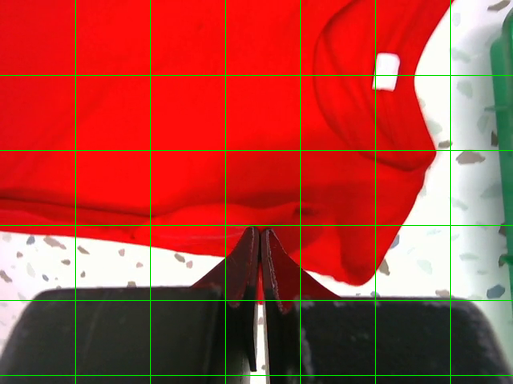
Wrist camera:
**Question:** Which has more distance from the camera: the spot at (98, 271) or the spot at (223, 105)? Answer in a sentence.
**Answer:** Looking at the spot at (223, 105) and the spot at (98, 271), the one further back is the spot at (98, 271).

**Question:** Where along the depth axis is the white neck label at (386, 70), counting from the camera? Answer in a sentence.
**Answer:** From the viewpoint of this photo, the white neck label at (386, 70) is 24.0 cm away.

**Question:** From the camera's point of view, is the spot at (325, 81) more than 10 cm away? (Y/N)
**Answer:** Y

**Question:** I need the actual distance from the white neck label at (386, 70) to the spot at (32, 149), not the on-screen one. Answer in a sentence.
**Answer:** The segment joining the white neck label at (386, 70) and the spot at (32, 149) has a length of 35.6 cm.

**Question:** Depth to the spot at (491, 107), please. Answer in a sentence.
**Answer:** The range from the camera to the spot at (491, 107) is 24.3 cm.

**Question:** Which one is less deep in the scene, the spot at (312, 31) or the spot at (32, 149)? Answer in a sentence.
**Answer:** Between the spot at (32, 149) and the spot at (312, 31), the nearer to the camera turns out to be the spot at (312, 31).

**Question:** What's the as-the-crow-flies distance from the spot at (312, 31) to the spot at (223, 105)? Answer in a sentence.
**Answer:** In the real scene, the spot at (312, 31) and the spot at (223, 105) are separated by 9.7 cm, point to point.

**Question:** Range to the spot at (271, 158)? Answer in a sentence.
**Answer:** The spot at (271, 158) sits 28.6 cm from the camera.

